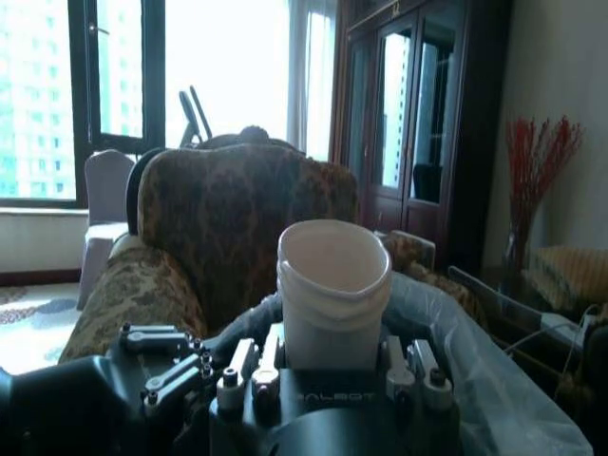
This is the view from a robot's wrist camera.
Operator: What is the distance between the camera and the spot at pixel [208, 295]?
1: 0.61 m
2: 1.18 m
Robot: 2
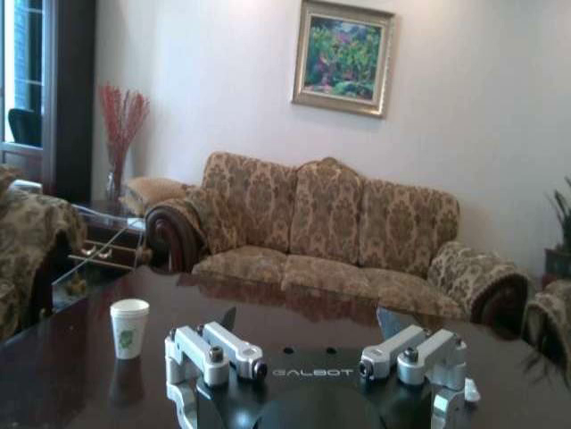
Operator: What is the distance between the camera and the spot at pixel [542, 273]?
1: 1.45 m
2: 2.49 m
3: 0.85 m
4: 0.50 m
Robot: 2
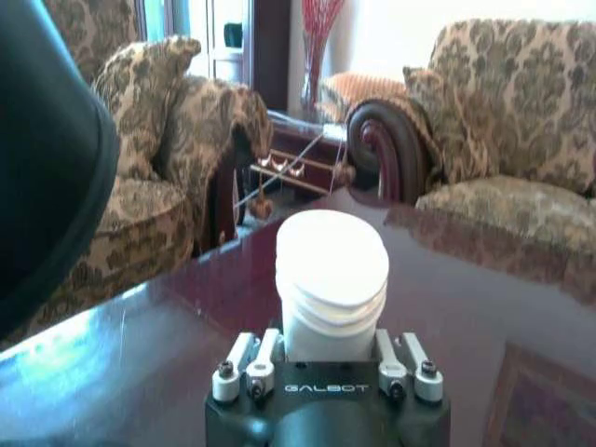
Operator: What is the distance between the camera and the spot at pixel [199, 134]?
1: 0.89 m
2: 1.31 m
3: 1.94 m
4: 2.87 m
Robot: 1
